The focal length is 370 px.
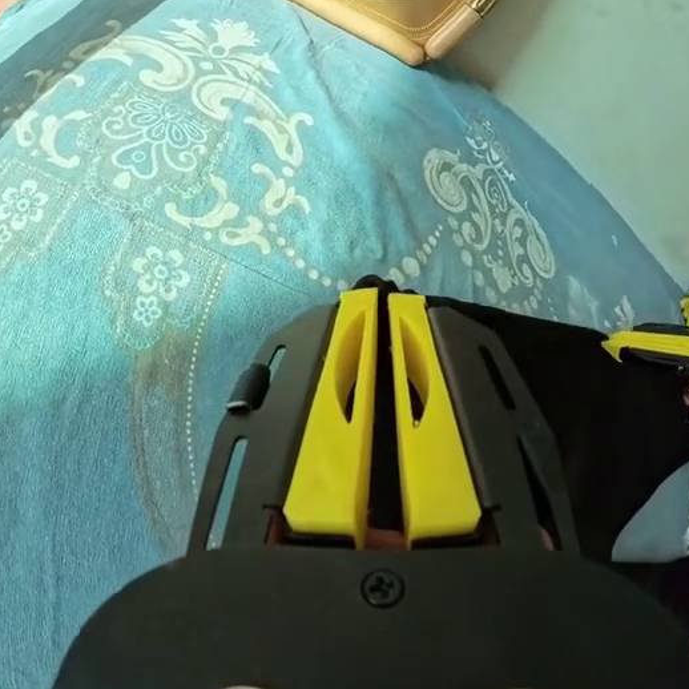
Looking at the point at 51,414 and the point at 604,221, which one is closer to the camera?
the point at 51,414

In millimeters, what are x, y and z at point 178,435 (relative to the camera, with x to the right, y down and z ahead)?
(-109, 61, 232)

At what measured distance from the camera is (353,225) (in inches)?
13.64

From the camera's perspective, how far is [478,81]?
58.5 centimetres

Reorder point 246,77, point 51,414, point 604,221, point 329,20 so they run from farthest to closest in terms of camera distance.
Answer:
point 604,221 → point 329,20 → point 246,77 → point 51,414

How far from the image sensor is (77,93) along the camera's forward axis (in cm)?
24.0

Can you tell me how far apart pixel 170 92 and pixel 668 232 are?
119.7cm

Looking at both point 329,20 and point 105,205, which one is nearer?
point 105,205

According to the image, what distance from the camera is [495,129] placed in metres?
0.550

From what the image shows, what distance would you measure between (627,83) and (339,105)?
61.9cm

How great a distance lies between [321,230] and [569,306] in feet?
1.339

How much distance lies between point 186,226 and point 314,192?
5.00 inches

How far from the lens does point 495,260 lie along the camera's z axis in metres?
0.443

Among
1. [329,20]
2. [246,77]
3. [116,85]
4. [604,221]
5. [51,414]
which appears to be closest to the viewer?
[51,414]

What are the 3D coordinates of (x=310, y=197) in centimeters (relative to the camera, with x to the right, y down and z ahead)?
(-3.3, -13.6, 33.2)

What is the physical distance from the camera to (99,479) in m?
0.200

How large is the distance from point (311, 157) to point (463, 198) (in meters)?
0.214

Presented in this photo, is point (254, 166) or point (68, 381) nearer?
point (68, 381)

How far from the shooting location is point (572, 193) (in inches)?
24.85

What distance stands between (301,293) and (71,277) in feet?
0.576

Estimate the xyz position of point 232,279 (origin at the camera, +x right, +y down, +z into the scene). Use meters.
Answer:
(-0.086, -0.048, 0.277)

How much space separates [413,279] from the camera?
0.363 metres

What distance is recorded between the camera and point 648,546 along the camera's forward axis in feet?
1.500
